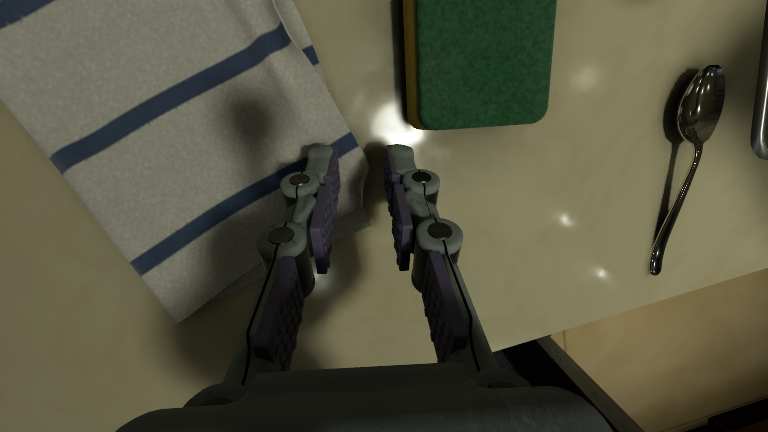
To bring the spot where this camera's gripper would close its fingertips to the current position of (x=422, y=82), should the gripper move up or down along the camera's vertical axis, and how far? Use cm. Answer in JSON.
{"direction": "up", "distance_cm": 4.7}

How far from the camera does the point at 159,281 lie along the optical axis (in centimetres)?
16.7

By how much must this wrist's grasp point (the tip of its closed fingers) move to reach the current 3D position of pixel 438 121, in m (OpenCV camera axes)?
(0.036, -0.031, 0.008)

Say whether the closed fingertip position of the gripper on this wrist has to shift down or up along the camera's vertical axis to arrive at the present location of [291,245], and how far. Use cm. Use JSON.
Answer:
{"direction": "down", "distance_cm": 2.2}

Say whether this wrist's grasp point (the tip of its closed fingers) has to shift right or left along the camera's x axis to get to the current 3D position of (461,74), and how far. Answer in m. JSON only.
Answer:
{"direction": "right", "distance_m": 0.045}

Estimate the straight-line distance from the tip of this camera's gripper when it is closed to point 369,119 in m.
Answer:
0.053

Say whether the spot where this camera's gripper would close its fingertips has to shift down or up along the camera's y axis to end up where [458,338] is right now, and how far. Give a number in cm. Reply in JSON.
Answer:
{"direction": "down", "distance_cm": 4.1}

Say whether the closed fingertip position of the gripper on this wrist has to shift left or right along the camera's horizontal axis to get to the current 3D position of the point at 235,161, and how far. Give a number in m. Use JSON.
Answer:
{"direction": "left", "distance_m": 0.070}

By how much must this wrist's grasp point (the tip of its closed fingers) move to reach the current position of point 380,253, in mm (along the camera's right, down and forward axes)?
(8, 37, 57)

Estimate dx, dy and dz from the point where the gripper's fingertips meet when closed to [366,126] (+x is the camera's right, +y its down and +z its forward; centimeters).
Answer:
(0.0, -3.7, 3.5)

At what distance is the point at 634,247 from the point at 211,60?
289 millimetres

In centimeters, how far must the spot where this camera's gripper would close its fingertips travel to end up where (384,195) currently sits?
4.8

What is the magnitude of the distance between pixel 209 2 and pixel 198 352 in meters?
0.198

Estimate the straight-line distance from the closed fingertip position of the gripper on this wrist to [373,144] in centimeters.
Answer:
4.7

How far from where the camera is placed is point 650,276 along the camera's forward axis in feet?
0.758

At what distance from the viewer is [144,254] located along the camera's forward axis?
164mm

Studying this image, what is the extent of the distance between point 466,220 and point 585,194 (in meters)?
0.082

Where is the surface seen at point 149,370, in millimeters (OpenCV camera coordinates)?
(-148, 98, 197)

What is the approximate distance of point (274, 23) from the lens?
15.0 centimetres

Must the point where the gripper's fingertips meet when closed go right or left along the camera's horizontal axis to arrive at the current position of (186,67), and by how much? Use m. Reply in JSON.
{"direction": "left", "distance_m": 0.087}
